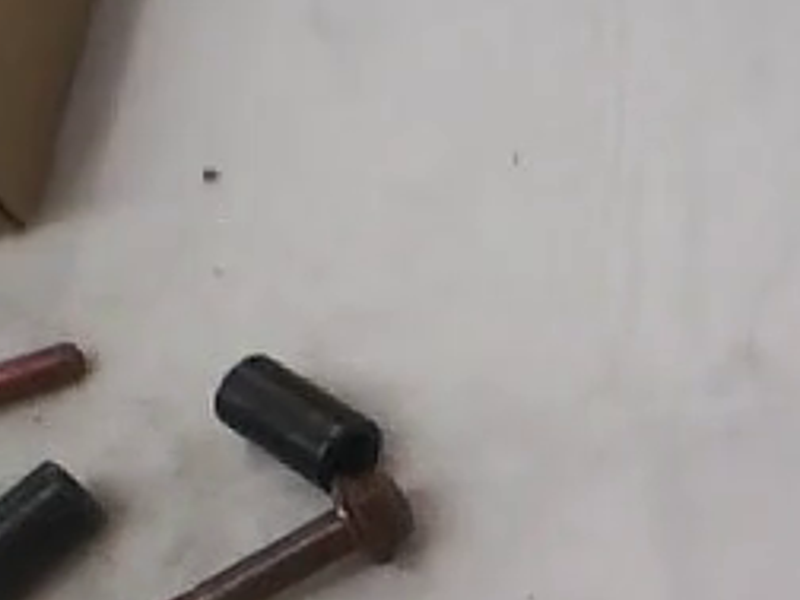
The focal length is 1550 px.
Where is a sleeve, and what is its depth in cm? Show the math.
Location: (296, 417)
Edges: (228, 376), (371, 471)
Size in the image = √((371 − 228)² + (471 − 376)²) = 172 px
True size ≈ 3.8 cm
Distance = focal length × true size / size in the image = 1550 × 3.8 / 172 = 34.2 cm
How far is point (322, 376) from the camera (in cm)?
34.9
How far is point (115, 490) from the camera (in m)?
0.347
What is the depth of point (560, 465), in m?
0.319
